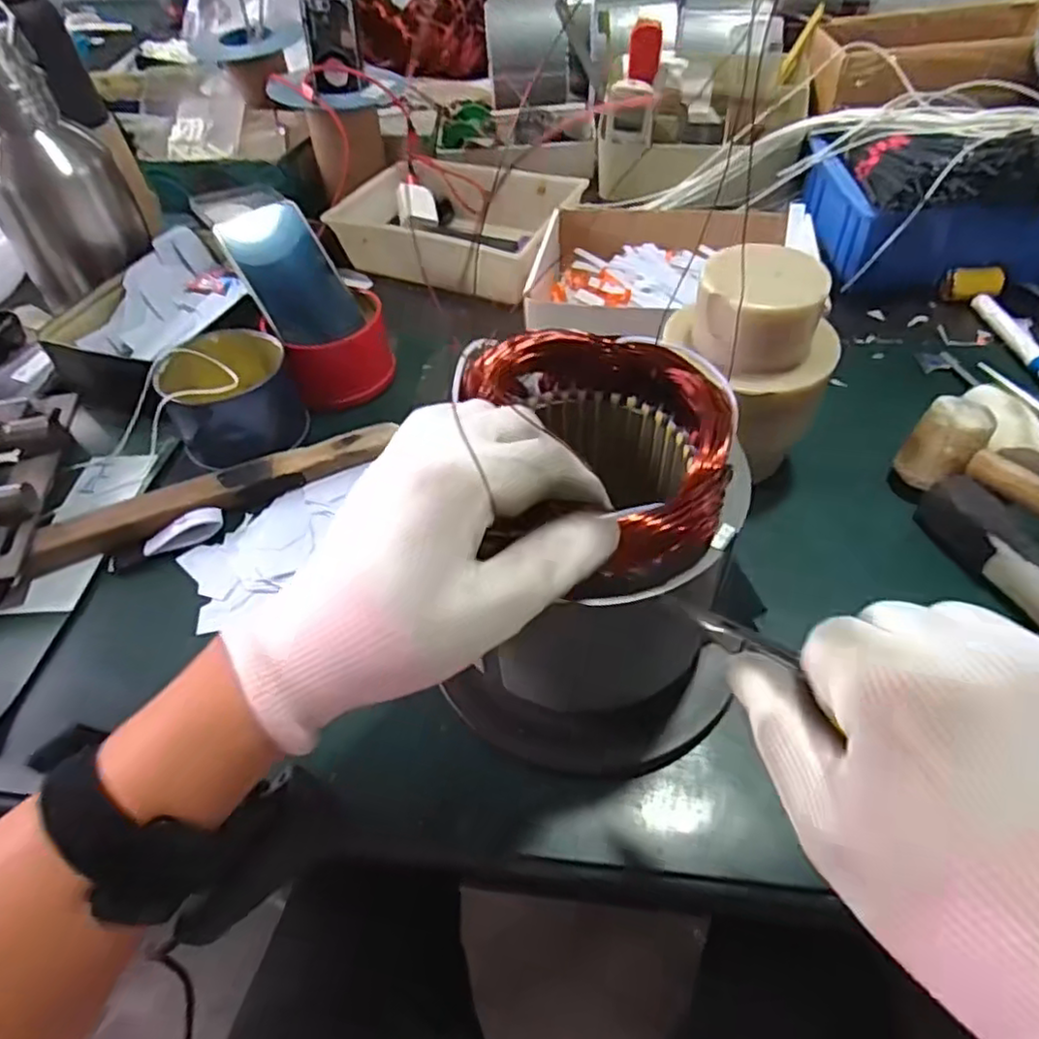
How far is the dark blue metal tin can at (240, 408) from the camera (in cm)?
53.2
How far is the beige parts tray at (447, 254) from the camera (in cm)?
74.4
